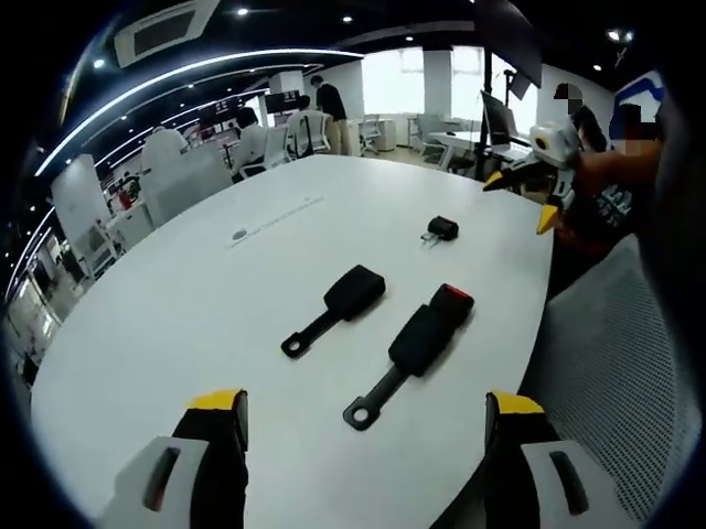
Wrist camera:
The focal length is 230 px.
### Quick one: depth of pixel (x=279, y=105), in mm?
2626 mm

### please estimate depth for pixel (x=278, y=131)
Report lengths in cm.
186.8 cm

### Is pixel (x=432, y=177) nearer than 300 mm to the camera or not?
no

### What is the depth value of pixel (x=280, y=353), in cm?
26.3 cm

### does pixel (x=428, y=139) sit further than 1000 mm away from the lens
yes

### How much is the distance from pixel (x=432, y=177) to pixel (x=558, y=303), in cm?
56.6 cm

